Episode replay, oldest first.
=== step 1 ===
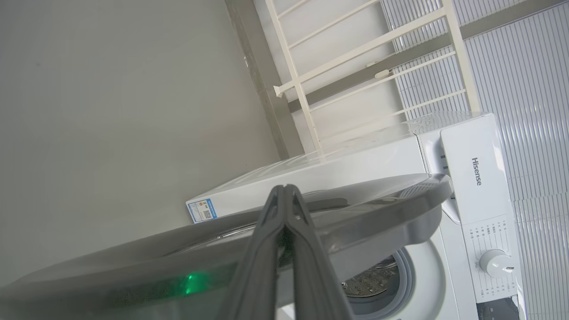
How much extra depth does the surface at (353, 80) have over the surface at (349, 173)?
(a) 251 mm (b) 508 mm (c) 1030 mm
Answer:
b
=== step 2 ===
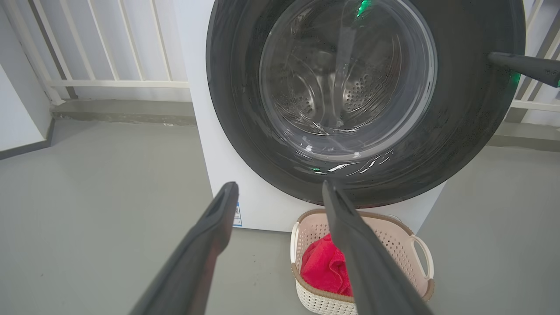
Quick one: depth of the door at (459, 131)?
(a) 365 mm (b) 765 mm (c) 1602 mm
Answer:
a
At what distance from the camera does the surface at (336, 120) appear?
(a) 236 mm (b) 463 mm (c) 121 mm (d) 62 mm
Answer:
b
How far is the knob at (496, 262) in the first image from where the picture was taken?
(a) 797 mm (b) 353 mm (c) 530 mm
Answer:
b
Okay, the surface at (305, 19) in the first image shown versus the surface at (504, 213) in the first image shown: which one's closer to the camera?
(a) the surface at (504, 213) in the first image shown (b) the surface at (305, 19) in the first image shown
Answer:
a
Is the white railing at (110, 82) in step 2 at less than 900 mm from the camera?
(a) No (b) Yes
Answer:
a
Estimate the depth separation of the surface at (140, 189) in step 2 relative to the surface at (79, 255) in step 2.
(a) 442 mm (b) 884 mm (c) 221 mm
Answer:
c
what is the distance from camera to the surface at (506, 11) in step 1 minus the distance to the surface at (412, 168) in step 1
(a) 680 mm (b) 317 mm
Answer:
b
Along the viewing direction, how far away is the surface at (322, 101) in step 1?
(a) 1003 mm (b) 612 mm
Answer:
a
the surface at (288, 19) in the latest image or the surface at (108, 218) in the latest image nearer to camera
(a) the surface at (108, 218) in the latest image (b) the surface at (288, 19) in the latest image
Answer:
b
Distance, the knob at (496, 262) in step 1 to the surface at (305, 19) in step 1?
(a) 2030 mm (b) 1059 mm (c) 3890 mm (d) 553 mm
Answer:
b
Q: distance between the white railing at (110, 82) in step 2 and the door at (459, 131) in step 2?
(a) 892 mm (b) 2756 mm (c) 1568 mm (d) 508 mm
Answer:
c
